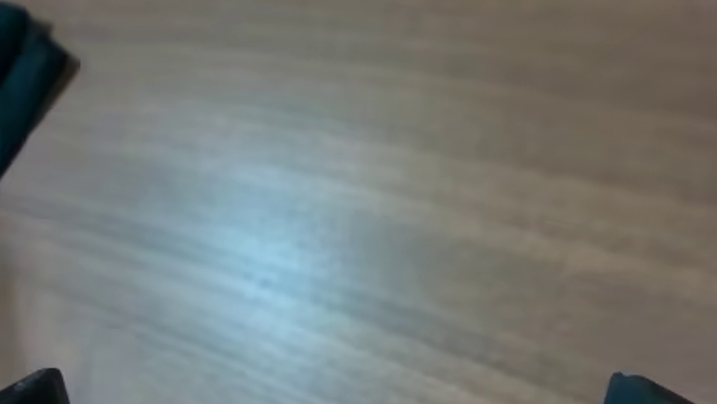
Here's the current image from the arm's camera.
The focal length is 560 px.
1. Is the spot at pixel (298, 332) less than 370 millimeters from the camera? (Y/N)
Y
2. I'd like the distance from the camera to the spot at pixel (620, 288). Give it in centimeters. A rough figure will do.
About 23 centimeters
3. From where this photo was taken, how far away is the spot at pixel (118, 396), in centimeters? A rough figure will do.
About 31 centimeters
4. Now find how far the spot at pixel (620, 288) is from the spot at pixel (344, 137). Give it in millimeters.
About 153 millimeters
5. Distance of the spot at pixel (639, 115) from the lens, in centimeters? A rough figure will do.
About 25 centimeters
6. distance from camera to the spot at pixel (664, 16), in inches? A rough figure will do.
About 10 inches
